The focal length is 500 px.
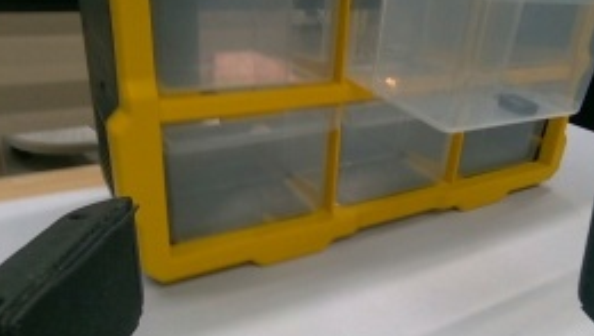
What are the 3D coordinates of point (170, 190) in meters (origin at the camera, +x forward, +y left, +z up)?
(0.295, 0.075, -0.014)

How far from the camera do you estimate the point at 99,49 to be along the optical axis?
0.999 ft

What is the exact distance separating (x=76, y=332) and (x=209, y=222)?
248 millimetres

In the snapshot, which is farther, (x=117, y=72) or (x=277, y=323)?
(x=277, y=323)

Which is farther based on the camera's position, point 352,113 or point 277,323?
point 352,113

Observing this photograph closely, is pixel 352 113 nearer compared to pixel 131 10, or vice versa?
pixel 131 10

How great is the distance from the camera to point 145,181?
0.890 ft

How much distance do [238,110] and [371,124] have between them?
9.7 cm

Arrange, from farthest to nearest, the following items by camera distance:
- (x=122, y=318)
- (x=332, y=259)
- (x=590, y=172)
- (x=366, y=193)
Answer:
(x=590, y=172) > (x=366, y=193) > (x=332, y=259) > (x=122, y=318)

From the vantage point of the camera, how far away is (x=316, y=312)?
0.972ft

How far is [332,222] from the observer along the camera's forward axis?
1.156 ft

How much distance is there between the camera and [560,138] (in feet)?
1.503

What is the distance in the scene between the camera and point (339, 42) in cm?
31.2

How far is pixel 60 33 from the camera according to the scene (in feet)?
4.240

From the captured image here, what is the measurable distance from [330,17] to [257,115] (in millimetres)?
75

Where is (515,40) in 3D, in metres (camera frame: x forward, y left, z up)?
(0.247, -0.109, 0.064)

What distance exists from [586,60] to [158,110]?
0.799ft

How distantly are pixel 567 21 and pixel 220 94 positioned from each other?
191mm

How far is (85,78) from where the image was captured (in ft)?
4.470

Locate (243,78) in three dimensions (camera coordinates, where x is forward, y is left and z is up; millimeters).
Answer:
(290, 31, 52)

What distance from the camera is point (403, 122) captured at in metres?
0.371

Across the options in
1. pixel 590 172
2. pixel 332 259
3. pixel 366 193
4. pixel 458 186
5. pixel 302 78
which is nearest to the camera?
pixel 302 78

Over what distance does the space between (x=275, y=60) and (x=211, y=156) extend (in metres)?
0.069
